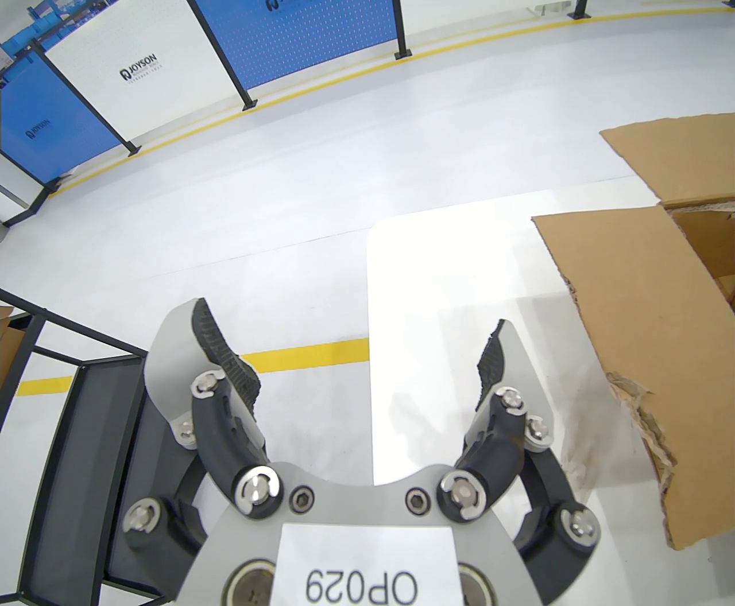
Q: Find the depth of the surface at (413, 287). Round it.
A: The camera is 42 cm from the surface at (413, 287).
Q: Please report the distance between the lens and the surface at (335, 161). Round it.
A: 168 cm.
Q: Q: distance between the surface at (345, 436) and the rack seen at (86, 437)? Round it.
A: 82 cm
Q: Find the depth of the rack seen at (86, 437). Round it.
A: It's 79 cm away.
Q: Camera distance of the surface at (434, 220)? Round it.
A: The camera is 47 cm from the surface at (434, 220).
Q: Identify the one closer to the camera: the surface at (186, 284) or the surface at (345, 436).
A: The surface at (345, 436).
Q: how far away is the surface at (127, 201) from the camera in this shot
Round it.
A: About 210 cm from the camera.
